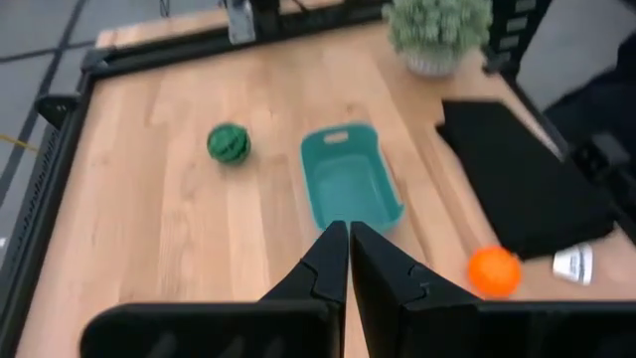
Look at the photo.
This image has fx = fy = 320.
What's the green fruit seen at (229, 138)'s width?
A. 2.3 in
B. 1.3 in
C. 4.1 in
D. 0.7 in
A
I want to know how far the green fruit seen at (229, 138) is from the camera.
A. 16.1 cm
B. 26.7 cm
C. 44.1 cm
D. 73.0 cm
C
